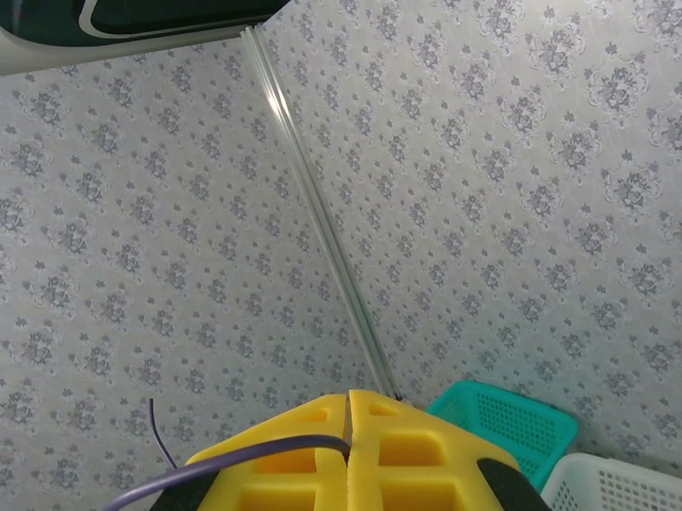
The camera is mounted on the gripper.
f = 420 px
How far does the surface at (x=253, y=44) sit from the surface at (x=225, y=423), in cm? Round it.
approx. 76 cm
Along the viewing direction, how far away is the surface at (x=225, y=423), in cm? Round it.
approx. 81 cm
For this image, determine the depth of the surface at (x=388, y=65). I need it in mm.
approx. 691 mm
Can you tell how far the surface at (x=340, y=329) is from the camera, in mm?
approx. 1016 mm
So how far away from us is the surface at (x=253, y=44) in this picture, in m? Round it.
approx. 0.84 m
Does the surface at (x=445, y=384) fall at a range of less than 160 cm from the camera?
yes
